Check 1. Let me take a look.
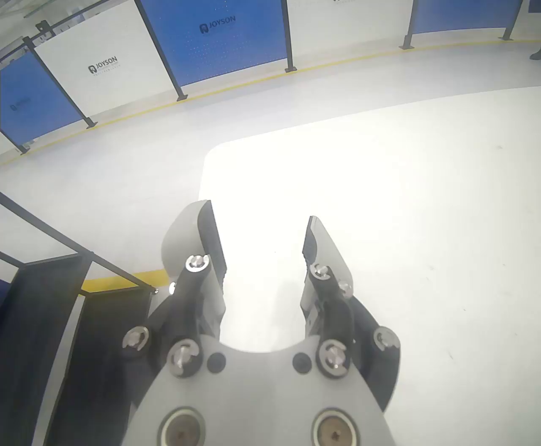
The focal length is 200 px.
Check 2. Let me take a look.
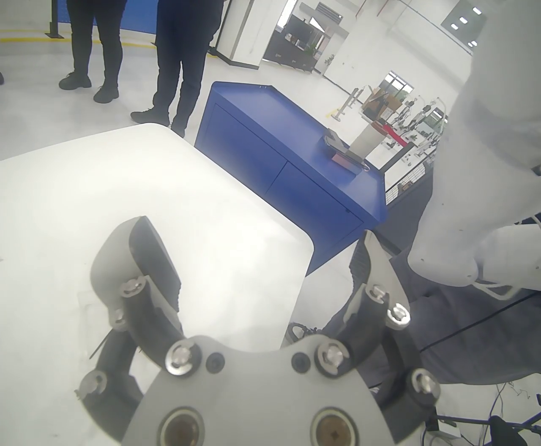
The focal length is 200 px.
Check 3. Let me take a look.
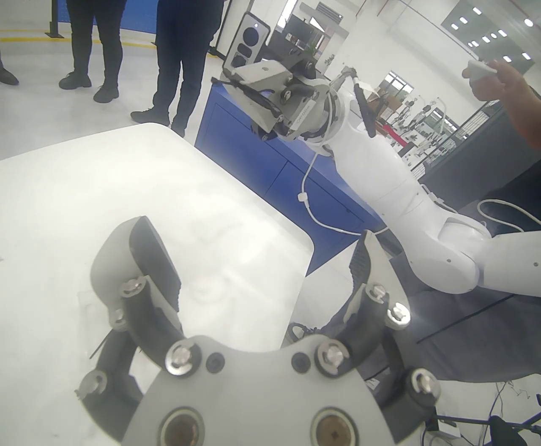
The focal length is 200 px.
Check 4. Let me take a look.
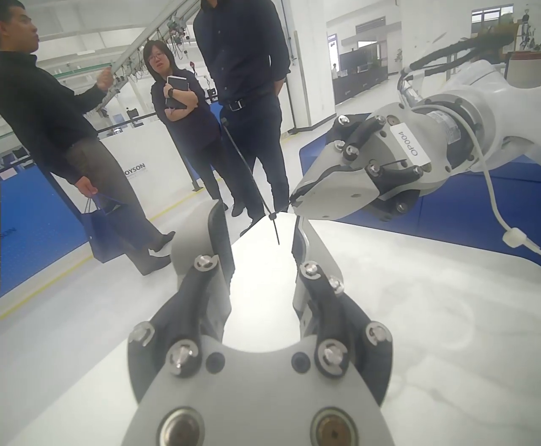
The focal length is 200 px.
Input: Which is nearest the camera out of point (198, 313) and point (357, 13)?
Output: The nearer one is point (198, 313).
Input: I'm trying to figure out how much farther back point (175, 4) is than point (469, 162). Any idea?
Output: Roughly 3.46 meters farther from the camera.
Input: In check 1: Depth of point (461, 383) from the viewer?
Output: 0.16 meters or so.
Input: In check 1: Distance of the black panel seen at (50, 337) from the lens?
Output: The camera is 0.57 meters from the black panel seen at (50, 337).
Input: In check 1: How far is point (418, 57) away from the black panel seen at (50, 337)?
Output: Roughly 3.72 meters in a straight line.
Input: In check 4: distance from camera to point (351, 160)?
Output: Depth: 0.14 meters.
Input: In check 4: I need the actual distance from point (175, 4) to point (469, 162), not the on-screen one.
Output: Best guess: 5.79 meters.
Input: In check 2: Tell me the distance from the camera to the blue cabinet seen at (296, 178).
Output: Around 0.60 meters.
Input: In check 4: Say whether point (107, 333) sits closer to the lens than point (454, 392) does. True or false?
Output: False.
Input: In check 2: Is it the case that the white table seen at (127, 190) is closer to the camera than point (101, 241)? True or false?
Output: False.
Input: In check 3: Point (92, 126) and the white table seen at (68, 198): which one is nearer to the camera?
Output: The white table seen at (68, 198) is closer.
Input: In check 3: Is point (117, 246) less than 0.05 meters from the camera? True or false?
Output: False.
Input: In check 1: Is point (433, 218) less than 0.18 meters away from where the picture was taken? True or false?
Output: False.
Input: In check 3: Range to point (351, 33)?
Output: Estimated at 4.67 meters.
